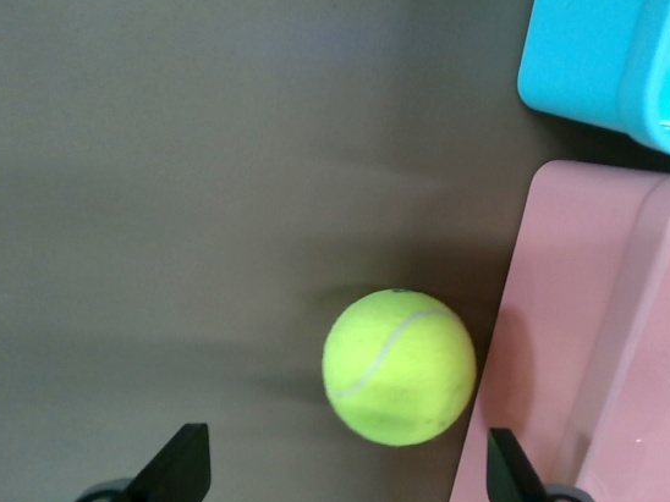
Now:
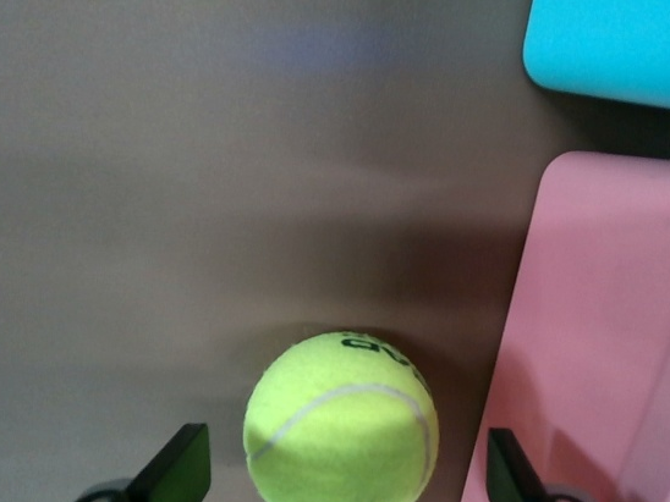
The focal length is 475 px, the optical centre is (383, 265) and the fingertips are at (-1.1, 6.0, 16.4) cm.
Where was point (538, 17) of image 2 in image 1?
[528, 55]
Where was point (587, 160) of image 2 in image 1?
[565, 167]
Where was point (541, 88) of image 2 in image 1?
[530, 109]
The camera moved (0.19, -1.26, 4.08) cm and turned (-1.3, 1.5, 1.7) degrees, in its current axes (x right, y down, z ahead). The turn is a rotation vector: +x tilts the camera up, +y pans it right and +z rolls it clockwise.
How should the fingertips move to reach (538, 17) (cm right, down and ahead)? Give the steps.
Same point in image 1: (528, 55)
Lens distortion: small
Without the rotation = (528, 55) rotated by (1.3, -1.5, -1.7) degrees = (509, 40)
Disparity in x = 509 - 538 = -29 px
Pixels from centre = 509 - 383 = 126 px
Depth = (focal length * move right - pixels from centre * move ahead) / disparity = (475 * 0.19 - 126 * 4.08) / (-29) = (90.25 - 514.08) / (-29) = -423.83 / (-29) = 14.6 cm
Right of the camera = (x - centre x) * depth / focal length = (538 - 383) * 14.6 / 475 = 4.8 cm
Down from the camera = (y - centre y) * depth / focal length = (17 - 265) * 14.6 / 475 = -7.6 cm
Offset = (right, down, depth) - fingertips = (4.8, -7.6, 14.6) - (-1.1, 6.0, 16.4) = (5.9, -13.6, -1.8) cm
Between the fingers? no
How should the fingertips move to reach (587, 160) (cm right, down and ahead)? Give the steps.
Same point in image 1: (565, 167)
Lens distortion: small
Without the rotation = (565, 167) rotated by (1.3, -1.5, -1.7) degrees = (549, 152)
Disparity in x = 549 - 587 = -38 px
Pixels from centre = 549 - 383 = 166 px
Depth = (focal length * move right - pixels from centre * move ahead) / disparity = (475 * 0.19 - 166 * 4.08) / (-38) = (90.25 - 677.28) / (-38) = -587.03 / (-38) = 15.4 cm
Right of the camera = (x - centre x) * depth / focal length = (587 - 383) * 15.4 / 475 = 6.6 cm
Down from the camera = (y - centre y) * depth / focal length = (160 - 265) * 15.4 / 475 = -3.4 cm
Offset = (right, down, depth) - fingertips = (6.6, -3.4, 15.4) - (-1.1, 6.0, 16.4) = (7.7, -9.4, -1.0) cm
Between the fingers? no
